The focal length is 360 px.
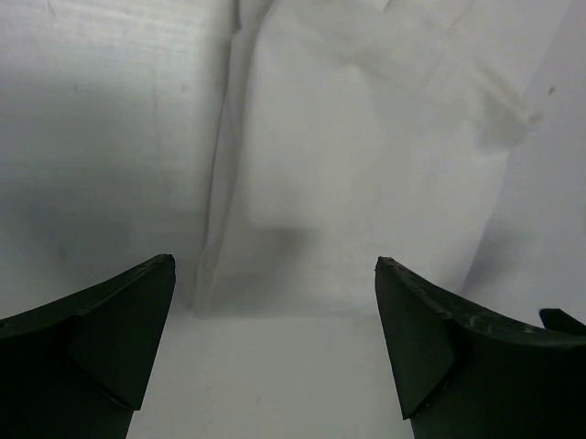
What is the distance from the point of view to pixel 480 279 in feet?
1.25

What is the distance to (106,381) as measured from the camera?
95mm

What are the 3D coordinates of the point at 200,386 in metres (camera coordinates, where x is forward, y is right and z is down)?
(0.263, -0.063, 0.121)

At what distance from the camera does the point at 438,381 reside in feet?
0.28

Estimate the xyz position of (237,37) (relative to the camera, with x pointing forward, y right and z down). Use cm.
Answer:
(19.0, -2.6, -9.8)

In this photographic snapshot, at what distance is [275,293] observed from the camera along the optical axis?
0.862ft

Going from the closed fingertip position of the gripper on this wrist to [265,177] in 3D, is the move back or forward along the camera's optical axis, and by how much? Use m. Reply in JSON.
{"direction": "forward", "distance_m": 0.077}

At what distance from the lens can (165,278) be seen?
0.14 metres

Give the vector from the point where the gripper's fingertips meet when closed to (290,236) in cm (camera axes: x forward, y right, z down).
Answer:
(10.2, 0.9, -0.7)

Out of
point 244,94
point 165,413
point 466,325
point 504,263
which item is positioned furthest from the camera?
point 504,263

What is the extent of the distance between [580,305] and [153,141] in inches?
25.31

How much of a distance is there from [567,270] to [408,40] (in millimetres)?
419

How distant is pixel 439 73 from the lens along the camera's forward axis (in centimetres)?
25.9

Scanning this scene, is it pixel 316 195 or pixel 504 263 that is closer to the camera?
pixel 316 195

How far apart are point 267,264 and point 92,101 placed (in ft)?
0.47

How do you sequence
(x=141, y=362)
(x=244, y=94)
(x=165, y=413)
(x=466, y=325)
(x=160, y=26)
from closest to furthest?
(x=466, y=325)
(x=141, y=362)
(x=160, y=26)
(x=244, y=94)
(x=165, y=413)

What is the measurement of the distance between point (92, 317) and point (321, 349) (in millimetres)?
250

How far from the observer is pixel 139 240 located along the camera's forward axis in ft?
0.67

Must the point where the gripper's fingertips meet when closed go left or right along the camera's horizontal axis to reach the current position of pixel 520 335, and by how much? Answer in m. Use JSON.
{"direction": "right", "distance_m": 0.051}

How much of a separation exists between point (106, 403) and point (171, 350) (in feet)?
0.50

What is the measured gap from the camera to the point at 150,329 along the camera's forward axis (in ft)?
0.41

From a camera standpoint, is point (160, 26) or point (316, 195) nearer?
point (160, 26)

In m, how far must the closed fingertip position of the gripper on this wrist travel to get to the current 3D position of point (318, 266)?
0.13

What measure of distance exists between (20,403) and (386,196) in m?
0.25

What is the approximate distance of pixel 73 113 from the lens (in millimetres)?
169

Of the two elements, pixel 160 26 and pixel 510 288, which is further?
pixel 510 288

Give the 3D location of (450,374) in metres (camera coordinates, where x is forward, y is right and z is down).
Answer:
(0.080, 0.037, 0.034)
